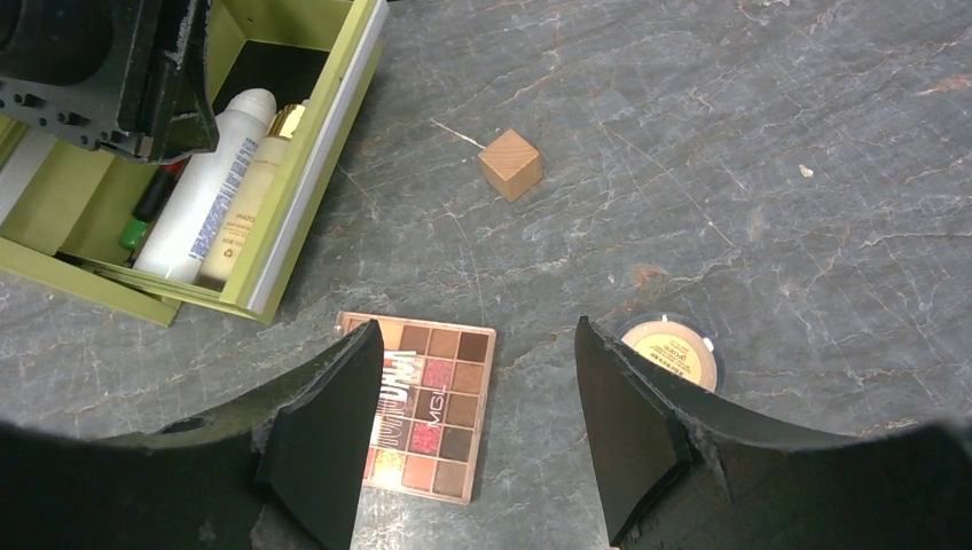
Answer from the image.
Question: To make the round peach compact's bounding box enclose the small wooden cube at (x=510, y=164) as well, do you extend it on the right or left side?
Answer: left

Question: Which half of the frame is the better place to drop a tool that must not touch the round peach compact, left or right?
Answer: left

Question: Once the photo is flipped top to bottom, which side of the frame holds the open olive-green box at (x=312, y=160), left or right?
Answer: left

